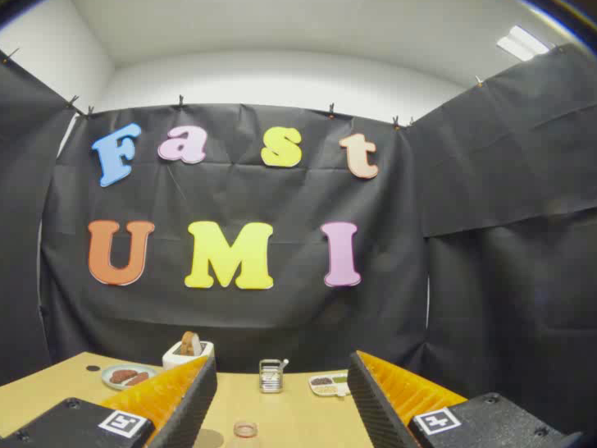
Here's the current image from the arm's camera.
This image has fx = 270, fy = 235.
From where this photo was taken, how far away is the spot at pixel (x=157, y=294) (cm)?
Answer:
93.9 cm
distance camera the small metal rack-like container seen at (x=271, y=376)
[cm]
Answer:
67.9 cm
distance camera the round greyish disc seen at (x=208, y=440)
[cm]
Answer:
36.1 cm
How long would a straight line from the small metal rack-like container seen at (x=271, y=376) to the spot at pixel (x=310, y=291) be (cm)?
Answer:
41.5 cm
